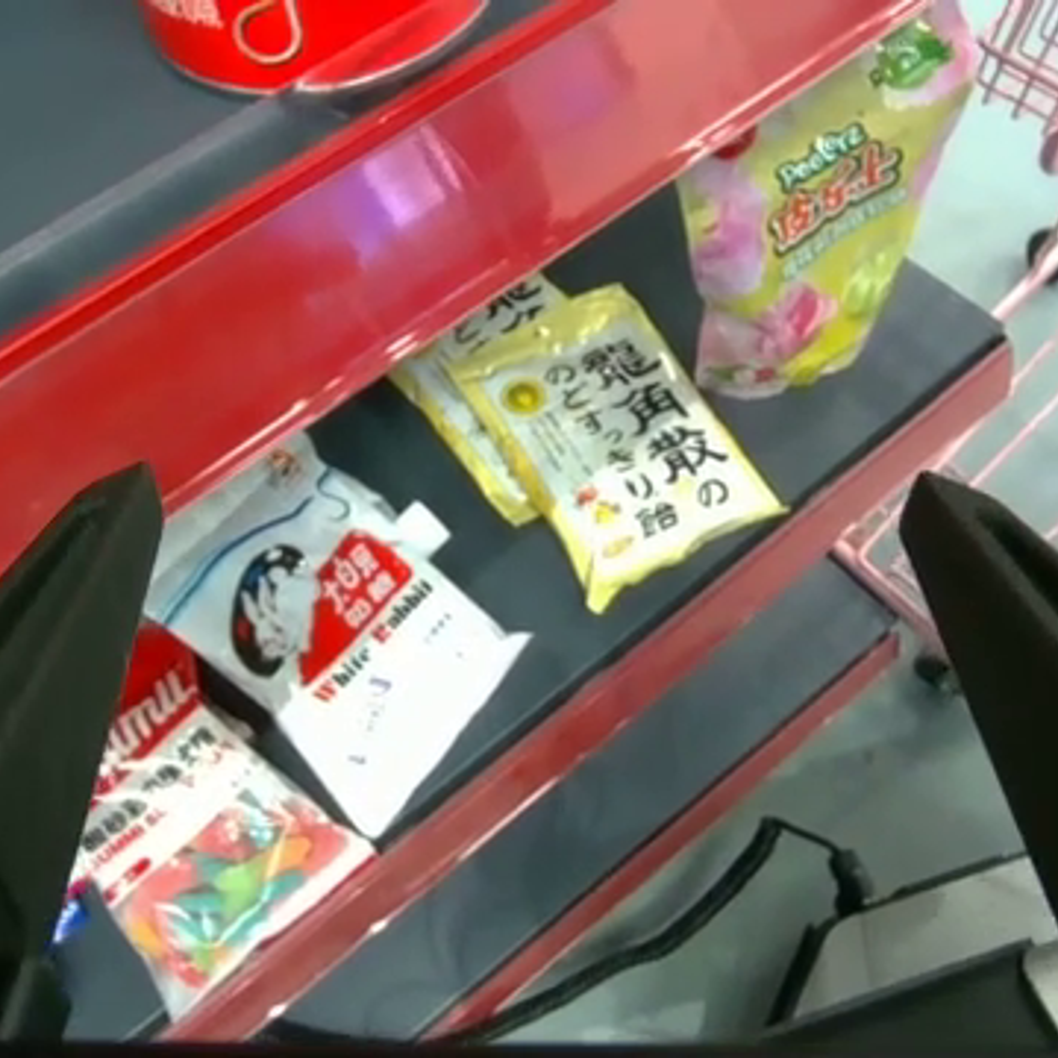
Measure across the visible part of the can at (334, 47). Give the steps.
True size ≈ 4.8 cm
Opposite edges: (160, 47), (442, 47)
Size in pixels = 442 - 160 = 282 px
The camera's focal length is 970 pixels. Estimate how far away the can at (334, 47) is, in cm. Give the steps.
Distance = focal length * true size / size in pixels = 970 * 4.8 / 282 = 16.5 cm
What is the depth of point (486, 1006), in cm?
86.2
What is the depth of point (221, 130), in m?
0.16
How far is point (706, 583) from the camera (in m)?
0.57
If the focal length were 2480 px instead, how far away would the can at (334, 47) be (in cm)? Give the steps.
Distance = focal length * true size / size in pixels = 2480 * 4.8 / 282 = 42.2 cm
